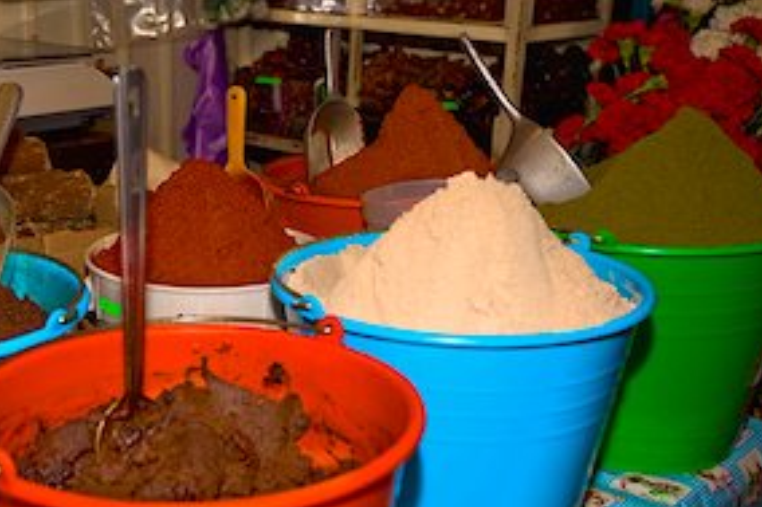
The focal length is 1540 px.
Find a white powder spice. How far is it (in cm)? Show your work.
Location: (465, 269)
Edge pixels: (299, 266), (634, 304)
Size in pixels = √((634 - 299)² + (304 - 266)²) = 337 px
Actual size ≈ 26.8 cm
Depth = focal length × actual size / size in pixels = 1540 × 26.8 / 337 = 122.5 cm
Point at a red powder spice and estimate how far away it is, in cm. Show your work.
Location: (207, 232)
Edge pixels: (95, 256), (283, 226)
Size in pixels = √((283 - 95)² + (256 - 226)²) = 190 px
Actual size ≈ 17.6 cm
Depth = focal length × actual size / size in pixels = 1540 × 17.6 / 190 = 142.7 cm
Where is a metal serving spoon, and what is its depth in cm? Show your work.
Location: (130, 242)
Edge pixels: (100, 452), (132, 65)
Size in pixels = √((132 - 100)² + (452 - 65)²) = 388 px
Actual size ≈ 26.0 cm
Depth = focal length × actual size / size in pixels = 1540 × 26.0 / 388 = 103.2 cm
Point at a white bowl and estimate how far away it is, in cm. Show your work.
Location: (175, 296)
Edge pixels: (87, 280), (280, 309)
Size in pixels = √((280 - 87)² + (309 - 280)²) = 195 px
Actual size ≈ 17.6 cm
Depth = focal length × actual size / size in pixels = 1540 × 17.6 / 195 = 139.0 cm
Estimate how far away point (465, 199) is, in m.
1.239
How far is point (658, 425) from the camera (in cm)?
147.2
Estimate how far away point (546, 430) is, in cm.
119.2
